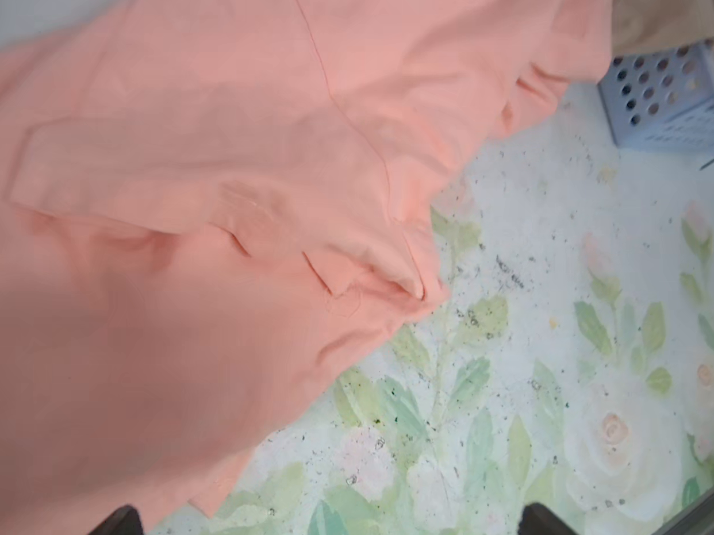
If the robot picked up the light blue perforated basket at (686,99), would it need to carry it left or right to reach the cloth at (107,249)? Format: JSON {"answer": "left"}
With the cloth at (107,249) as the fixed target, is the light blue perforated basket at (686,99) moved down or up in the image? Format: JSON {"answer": "down"}
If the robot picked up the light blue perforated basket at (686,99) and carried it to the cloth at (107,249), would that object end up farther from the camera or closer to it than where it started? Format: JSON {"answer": "closer"}
